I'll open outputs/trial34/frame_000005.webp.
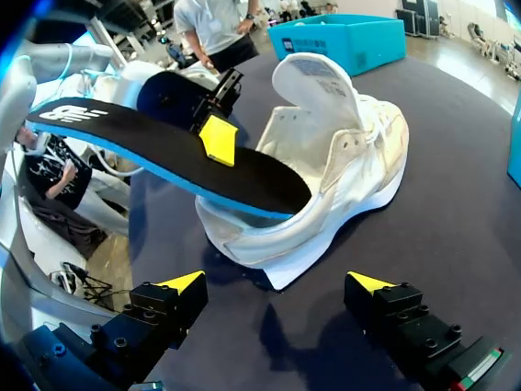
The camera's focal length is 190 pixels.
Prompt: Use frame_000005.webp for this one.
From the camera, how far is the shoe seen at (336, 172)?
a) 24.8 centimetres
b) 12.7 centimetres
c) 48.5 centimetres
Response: b

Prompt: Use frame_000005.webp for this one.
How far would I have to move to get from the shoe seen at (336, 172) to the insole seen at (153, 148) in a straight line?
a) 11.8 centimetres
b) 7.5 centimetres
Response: a

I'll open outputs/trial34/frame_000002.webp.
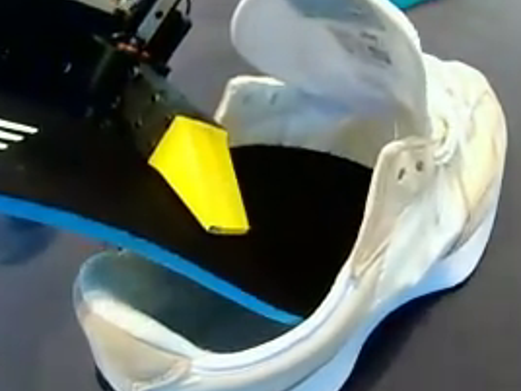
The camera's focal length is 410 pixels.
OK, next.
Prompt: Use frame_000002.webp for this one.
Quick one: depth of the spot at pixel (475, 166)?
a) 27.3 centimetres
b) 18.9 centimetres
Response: b

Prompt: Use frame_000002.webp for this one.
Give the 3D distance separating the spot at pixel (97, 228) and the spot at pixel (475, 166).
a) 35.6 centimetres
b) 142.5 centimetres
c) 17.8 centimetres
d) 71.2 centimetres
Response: c

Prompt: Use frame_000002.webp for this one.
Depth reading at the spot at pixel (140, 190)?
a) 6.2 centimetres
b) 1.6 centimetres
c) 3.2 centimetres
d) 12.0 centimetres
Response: d

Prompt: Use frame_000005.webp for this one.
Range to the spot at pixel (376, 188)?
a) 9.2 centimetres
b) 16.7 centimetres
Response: b

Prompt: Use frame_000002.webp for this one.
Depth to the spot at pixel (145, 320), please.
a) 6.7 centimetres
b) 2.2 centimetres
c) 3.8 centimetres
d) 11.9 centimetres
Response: d

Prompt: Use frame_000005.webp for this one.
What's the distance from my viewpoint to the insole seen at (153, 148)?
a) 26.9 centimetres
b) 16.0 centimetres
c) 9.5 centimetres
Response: c

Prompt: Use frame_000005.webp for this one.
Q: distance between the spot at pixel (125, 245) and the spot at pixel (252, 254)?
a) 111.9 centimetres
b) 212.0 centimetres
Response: b

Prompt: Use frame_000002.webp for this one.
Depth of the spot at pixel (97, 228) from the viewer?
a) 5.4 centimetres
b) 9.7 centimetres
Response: b

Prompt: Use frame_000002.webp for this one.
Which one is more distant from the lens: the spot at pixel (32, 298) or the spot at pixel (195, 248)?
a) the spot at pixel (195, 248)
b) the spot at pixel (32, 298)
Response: b

